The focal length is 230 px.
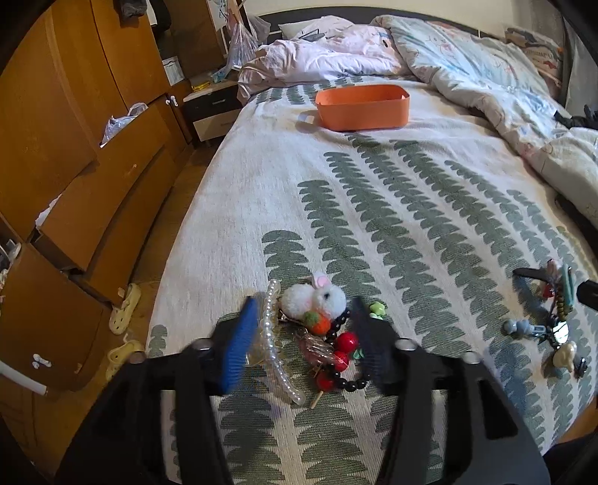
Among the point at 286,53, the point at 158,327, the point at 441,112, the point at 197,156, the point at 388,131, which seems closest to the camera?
the point at 158,327

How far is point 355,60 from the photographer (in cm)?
67.1

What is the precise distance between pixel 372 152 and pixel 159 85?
4.571ft

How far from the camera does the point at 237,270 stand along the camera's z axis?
0.248 m

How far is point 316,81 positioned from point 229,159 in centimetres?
55.8

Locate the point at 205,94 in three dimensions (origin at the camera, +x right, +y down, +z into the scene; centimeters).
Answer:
(-60.6, -94.5, 115.9)

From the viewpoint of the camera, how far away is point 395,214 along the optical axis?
10.48 inches

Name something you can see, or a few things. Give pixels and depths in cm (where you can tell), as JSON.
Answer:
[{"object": "pearl clip", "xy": [275, 347], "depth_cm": 16.5}, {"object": "white bunny pompom", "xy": [318, 299], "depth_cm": 18.5}, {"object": "black bead bracelet", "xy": [351, 384]}]

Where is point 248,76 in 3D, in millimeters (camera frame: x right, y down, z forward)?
(-217, -703, 769)

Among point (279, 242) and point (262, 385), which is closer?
point (262, 385)

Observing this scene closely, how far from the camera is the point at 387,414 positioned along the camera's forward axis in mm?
138

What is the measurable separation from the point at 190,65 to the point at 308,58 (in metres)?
1.203

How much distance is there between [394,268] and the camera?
23.0 centimetres

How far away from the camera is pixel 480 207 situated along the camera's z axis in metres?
0.233

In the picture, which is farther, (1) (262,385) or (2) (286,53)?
(2) (286,53)

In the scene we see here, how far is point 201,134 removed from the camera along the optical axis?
1406 mm

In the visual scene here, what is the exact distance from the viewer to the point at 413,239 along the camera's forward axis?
240 millimetres

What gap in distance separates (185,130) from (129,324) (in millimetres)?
1303
